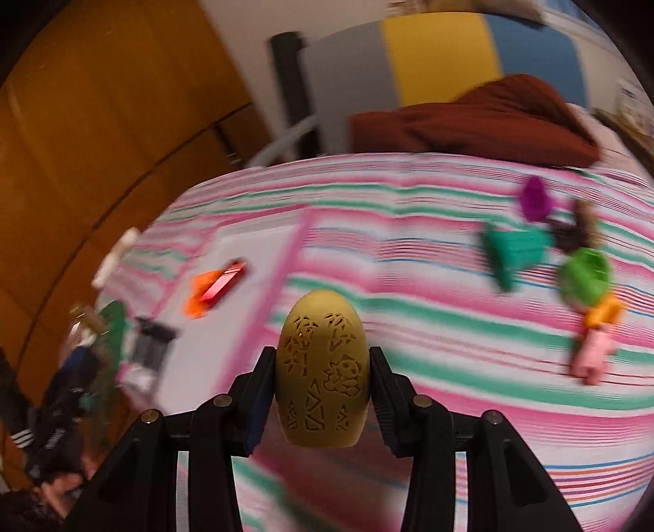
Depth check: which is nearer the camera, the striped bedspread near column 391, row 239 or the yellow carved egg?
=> yellow carved egg
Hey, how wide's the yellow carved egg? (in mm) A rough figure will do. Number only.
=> 39
